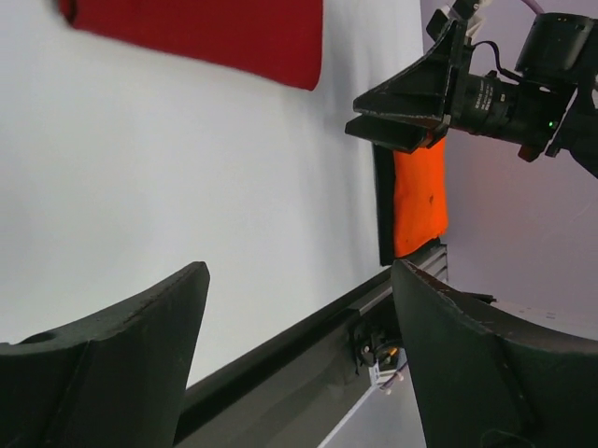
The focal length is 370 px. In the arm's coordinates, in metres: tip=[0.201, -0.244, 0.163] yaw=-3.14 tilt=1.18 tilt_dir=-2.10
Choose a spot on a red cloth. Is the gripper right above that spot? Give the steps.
Red cloth: at (264, 37)
Spot straight below the gripper: (117, 254)
Offset right in the picture ~ 0.126 m
Offset up in the picture ~ 0.199 m
Picture right, in the arm's axes = (cos(yaw), sin(yaw)) = (cos(-3.14), sin(-3.14)) = (-1.000, -0.002)
Picture up, in the arm's axes = (-sin(yaw), cos(yaw)) = (0.002, -1.000)
Move = offset right * picture right + offset up * picture up = 0.126 * (-1.000, -0.002) + 0.199 * (0.002, -1.000) = (-0.126, -0.199) m
Target = tip + move = (0.201, -0.244) + (-0.126, -0.199) = (0.075, -0.443) m
Length of the move = sqrt((-0.126)**2 + (-0.199)**2) = 0.236 m
Lined up (within 0.02 m)? 0.236 >= 0.02, so no
